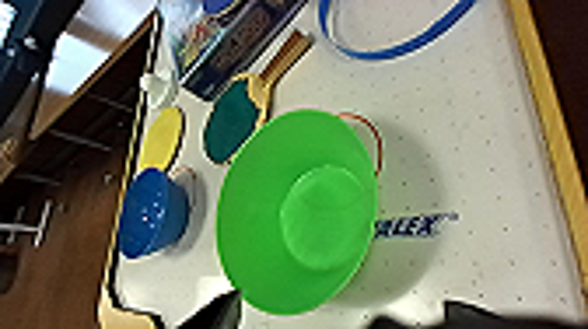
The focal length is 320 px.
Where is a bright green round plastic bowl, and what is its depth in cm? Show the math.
Location: (299, 197)
Opposite edges: (218, 211), (376, 211)
Size in pixels = 376 - 218 = 158 px
Actual size ≈ 18.6 cm
Depth = focal length × actual size / size in pixels = 320 × 18.6 / 158 = 37.7 cm
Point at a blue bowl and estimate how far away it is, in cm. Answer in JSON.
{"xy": [155, 236], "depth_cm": 48.1}
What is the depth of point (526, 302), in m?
0.233
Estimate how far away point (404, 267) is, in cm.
29.8
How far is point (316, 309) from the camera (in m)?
0.343
